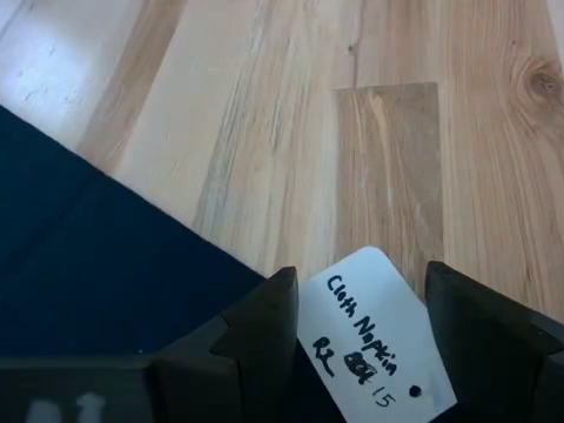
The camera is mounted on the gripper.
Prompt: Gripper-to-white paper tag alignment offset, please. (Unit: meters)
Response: Right by 0.001 m; down by 0.009 m

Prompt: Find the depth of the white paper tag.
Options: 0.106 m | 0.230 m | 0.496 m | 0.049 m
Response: 0.106 m

